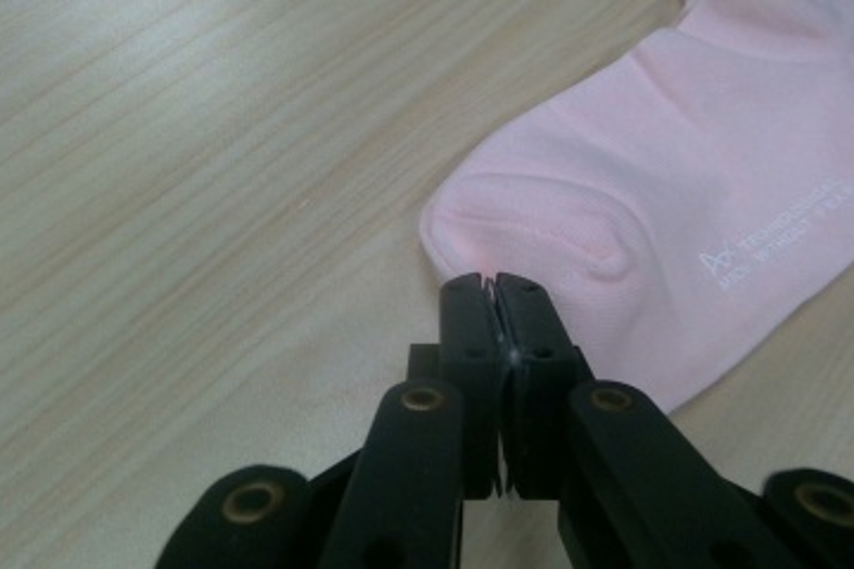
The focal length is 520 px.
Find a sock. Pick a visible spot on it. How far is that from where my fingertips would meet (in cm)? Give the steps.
Where the fingertips would meet: pixel (483, 318), depth ~ 11.4 cm
Sock: pixel (708, 178), depth ~ 12.9 cm
Forward = object depth - fingertip depth = 12.9 - 11.4 = 1.5 cm
Right of the fingertips ~ 5.8 cm
Down from the fingertips ~ -3.4 cm
Distance = sqrt(forward**2 + right**2 + down**2) = sqrt(1.5**2 + 5.8**2 + (-3.4)**2) = 6.9 cm
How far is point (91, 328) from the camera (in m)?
0.123
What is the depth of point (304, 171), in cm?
14.1
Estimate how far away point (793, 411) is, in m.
0.120
